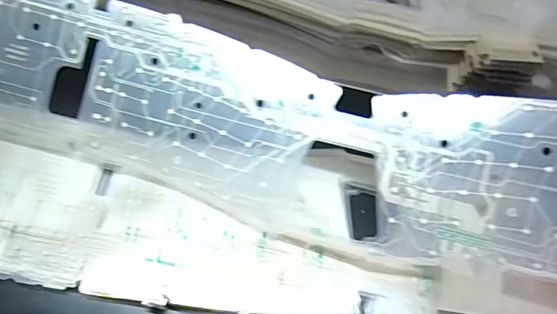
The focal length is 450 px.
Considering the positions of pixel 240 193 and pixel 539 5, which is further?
pixel 539 5

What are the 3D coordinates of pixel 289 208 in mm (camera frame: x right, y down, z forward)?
(7, 34, 296)

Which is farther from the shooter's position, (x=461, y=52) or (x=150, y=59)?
(x=461, y=52)

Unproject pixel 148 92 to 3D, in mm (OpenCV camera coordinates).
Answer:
(-85, -41, 283)

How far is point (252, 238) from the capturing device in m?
0.28

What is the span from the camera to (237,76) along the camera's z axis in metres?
0.29

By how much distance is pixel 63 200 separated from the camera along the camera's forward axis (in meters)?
0.28

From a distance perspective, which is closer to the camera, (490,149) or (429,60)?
(490,149)

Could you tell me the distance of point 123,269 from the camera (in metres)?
0.26

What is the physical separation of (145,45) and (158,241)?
0.13 metres

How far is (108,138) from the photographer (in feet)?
0.93

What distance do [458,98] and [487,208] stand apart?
2.62 inches

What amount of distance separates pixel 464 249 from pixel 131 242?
19.7 cm

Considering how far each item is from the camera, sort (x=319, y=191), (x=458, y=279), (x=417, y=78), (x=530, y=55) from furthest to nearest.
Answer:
(x=417, y=78) → (x=530, y=55) → (x=319, y=191) → (x=458, y=279)

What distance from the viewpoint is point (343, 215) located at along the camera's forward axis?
0.31 m

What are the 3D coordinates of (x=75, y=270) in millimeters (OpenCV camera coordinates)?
(-123, 68, 254)

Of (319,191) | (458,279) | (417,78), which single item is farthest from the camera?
(417,78)

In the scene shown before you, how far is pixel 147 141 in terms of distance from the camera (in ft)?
0.92

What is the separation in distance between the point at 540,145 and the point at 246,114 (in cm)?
17.0

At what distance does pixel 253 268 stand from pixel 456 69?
23.1 cm

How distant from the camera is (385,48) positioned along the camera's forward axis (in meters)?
0.37

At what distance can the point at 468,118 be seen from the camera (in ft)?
0.91

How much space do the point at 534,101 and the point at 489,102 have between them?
0.079 feet
